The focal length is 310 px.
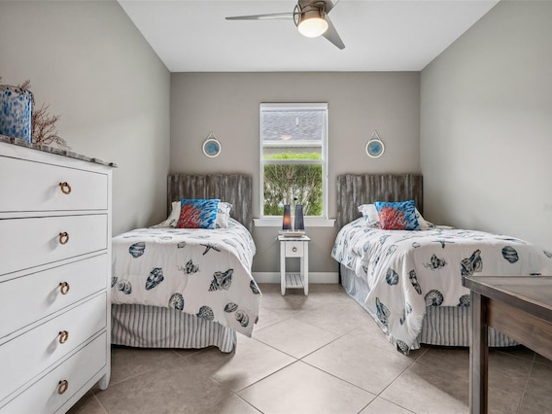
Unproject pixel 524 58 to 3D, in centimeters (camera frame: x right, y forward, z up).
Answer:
(187, 236, 112)

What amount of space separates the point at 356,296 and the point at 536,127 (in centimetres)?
200

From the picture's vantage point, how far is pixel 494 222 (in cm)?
271

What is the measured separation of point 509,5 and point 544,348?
2.91 meters

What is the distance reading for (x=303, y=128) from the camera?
3.91m

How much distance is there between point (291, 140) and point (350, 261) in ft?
5.66

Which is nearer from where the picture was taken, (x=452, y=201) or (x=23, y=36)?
(x=23, y=36)

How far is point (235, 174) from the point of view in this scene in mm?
3758

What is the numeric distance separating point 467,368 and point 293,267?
2185mm

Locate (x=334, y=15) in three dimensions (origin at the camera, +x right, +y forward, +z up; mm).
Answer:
(508, 2682, 1672)

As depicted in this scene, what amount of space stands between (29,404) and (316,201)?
3.27 meters

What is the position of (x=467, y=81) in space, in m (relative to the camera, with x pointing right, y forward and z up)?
(1.85, 3.01, 1.21)

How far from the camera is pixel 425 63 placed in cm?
367

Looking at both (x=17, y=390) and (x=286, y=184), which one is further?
(x=286, y=184)

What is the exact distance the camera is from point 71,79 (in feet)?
6.41

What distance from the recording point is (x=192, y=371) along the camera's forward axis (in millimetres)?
1767

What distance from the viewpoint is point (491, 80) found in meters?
2.71

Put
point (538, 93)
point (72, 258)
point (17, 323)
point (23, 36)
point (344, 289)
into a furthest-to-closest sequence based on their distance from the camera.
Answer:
point (344, 289) → point (538, 93) → point (23, 36) → point (72, 258) → point (17, 323)

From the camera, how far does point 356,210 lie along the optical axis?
12.5ft

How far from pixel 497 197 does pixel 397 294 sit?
1.44 m

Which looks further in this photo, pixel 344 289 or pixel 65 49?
pixel 344 289

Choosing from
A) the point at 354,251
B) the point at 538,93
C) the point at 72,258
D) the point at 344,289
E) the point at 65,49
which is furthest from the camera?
the point at 344,289

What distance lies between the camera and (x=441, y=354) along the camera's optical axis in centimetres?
202
